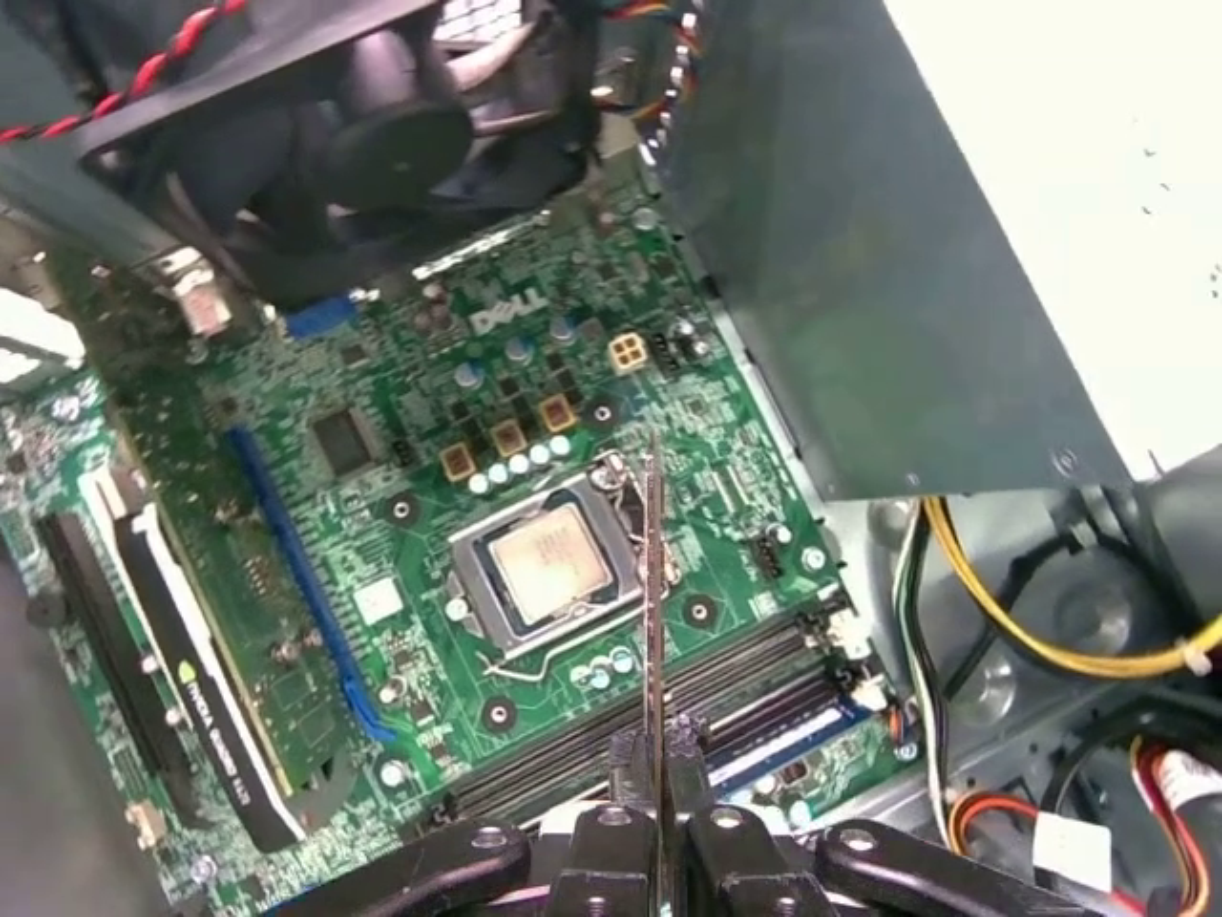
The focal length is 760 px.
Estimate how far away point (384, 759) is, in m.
0.248
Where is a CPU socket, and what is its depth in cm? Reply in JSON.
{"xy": [545, 568], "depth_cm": 25.0}
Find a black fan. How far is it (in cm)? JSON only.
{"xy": [329, 144], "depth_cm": 15.0}
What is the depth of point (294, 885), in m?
0.242
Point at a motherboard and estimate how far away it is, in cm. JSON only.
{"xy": [325, 543], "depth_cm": 25.2}
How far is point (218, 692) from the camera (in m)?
0.178
